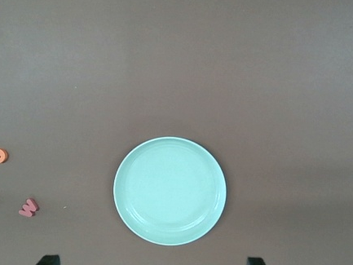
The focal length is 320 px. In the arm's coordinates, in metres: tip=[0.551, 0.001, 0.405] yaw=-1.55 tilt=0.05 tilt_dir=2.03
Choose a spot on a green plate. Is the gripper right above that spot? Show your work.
Green plate: at (169, 190)
Spot straight below the gripper: (179, 152)
Offset right in the image ~ -0.017 m
Offset up in the image ~ -0.070 m
Image right, in the arm's axes = (cos(yaw), sin(yaw)) = (cos(-1.55), sin(-1.55)) = (0.021, -1.000)
Image up, in the arm's axes = (-sin(yaw), cos(yaw)) = (1.000, 0.021)
Move = offset right * image right + offset up * image up = -0.017 * (0.021, -1.000) + (-0.070) * (1.000, 0.021) = (-0.070, 0.016) m
Goal = tip + move = (0.551, 0.001) + (-0.070, 0.016) = (0.481, 0.017) m
Length of the move = sqrt((-0.070)**2 + 0.016**2) = 0.072 m
Lined up (within 0.02 m)? 0.072 >= 0.02, so no
